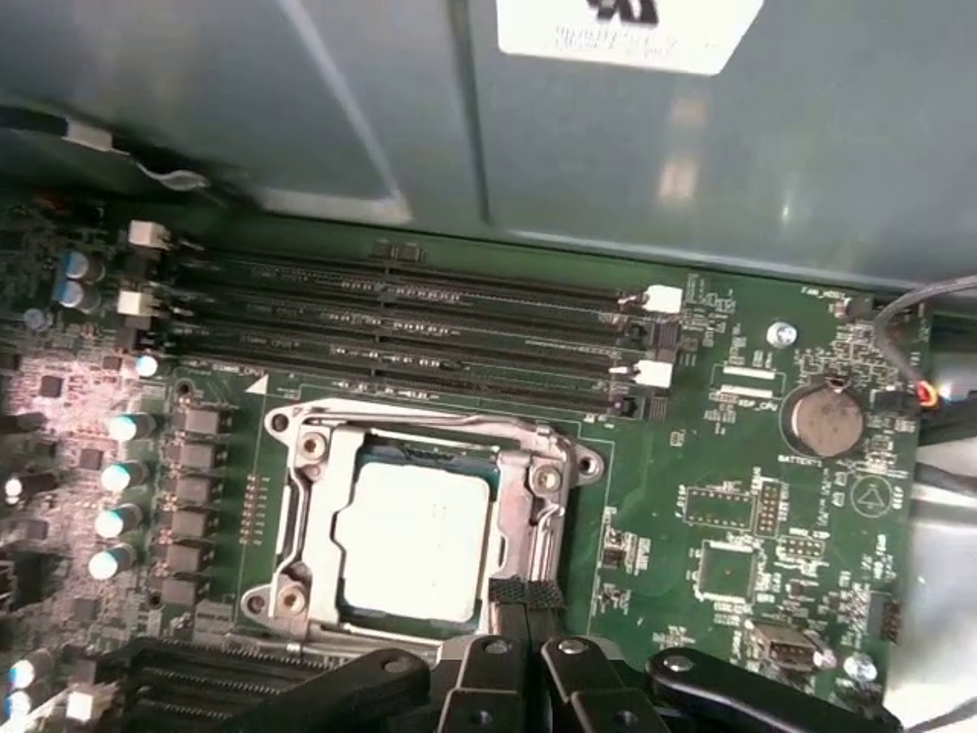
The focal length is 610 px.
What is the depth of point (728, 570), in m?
0.181
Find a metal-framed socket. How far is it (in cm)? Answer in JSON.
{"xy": [309, 452], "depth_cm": 18.1}
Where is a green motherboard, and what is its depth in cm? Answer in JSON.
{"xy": [733, 506], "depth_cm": 18.2}
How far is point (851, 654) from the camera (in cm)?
17.9
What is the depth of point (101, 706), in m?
0.171
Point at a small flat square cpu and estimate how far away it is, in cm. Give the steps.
Location: (409, 538)
Edges: (334, 531), (482, 551)
Span in pixels = sqrt((482 - 334)**2 + (551 - 531)**2) = 149 px
Real span ~ 4.4 cm
Distance = focal length * real span / span in pixels = 610 * 4.4 / 149 = 18.0 cm
